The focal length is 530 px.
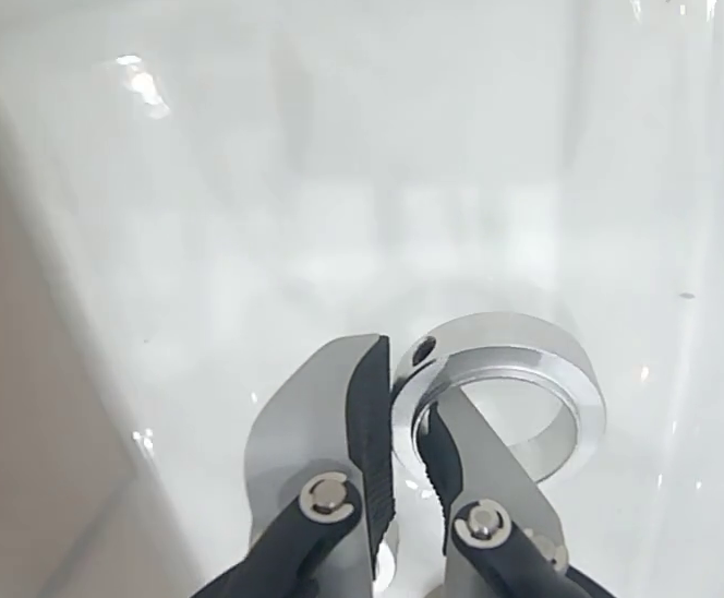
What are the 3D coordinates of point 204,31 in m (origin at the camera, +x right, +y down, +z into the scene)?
(-0.035, -0.059, 0.128)

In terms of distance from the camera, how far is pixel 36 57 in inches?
5.32

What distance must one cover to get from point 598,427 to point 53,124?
0.509 ft

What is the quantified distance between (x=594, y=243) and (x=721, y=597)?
0.487ft

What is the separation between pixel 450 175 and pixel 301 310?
0.054 m

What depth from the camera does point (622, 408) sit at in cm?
14.6

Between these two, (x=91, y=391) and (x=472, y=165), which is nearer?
(x=472, y=165)

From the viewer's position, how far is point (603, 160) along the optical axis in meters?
0.124

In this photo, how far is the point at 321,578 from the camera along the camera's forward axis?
7.7 centimetres

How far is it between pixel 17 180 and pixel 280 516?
0.385 ft

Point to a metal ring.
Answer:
[531,396]

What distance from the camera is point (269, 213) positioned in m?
0.142

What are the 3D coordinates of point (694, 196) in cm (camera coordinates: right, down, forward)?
(8.0, -2.5, 12.3)

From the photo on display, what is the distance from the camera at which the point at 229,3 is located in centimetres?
12.6

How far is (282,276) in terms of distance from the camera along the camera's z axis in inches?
5.82

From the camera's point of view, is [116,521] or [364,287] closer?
[364,287]

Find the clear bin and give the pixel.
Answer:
(706, 187)

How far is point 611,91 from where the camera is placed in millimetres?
119

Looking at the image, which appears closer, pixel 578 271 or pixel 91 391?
pixel 578 271
